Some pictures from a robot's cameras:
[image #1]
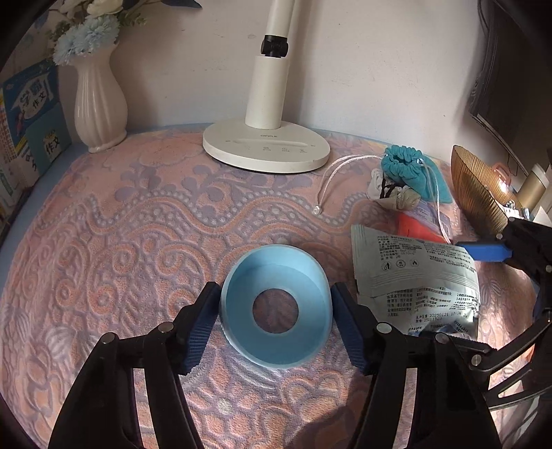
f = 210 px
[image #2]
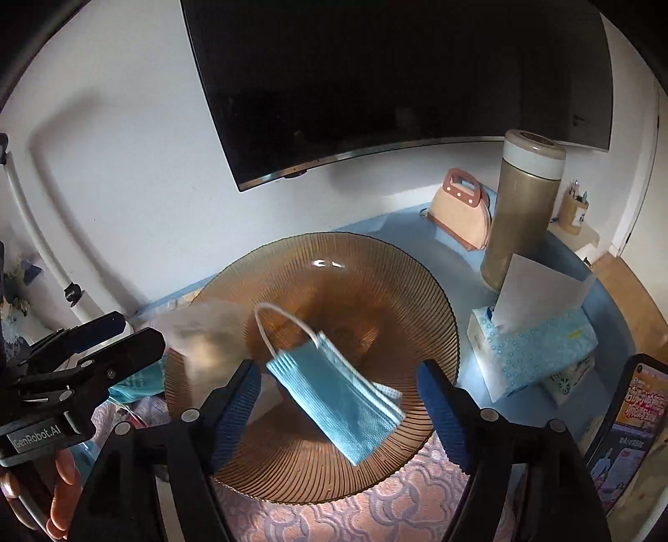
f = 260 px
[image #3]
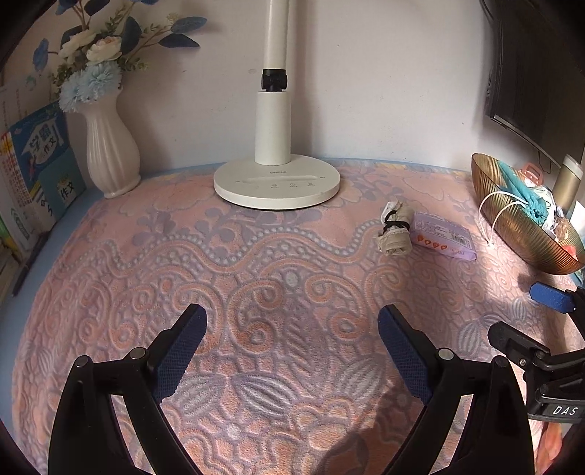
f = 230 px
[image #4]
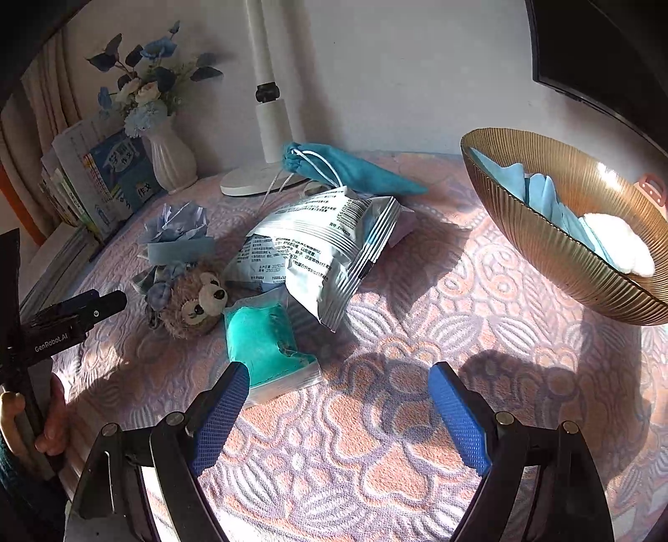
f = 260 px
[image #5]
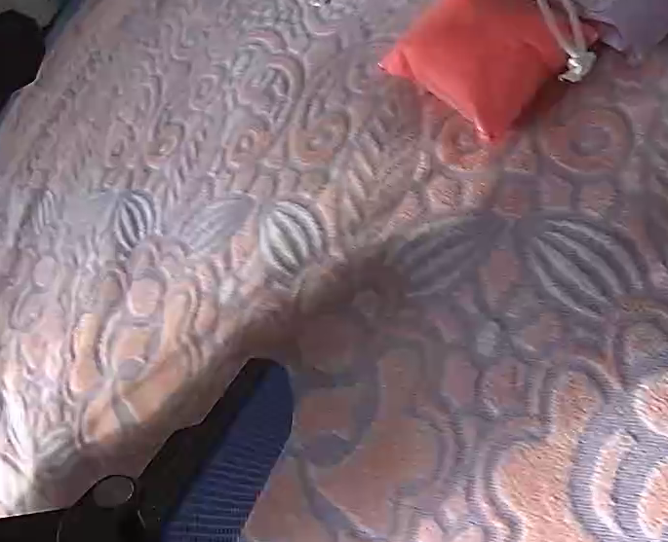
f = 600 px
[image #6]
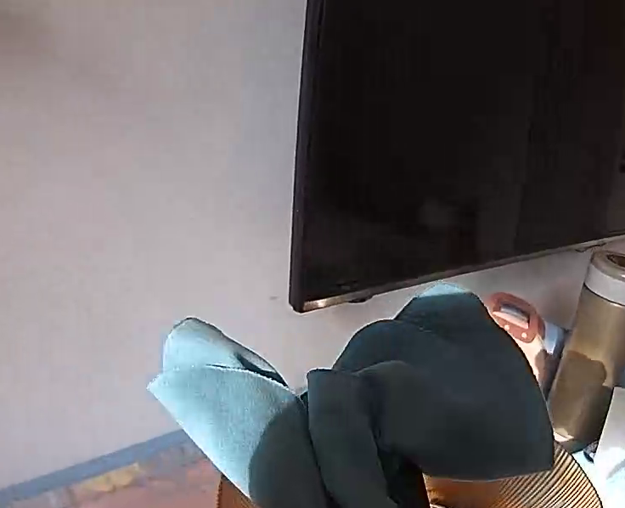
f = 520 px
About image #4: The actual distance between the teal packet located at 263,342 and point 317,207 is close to 8 centimetres.
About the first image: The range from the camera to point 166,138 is 24 centimetres.
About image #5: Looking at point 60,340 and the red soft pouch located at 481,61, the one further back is point 60,340.
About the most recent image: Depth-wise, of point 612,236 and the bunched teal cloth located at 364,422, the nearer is the bunched teal cloth located at 364,422.
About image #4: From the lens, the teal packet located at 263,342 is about 13 centimetres away.
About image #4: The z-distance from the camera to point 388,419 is 12 centimetres.
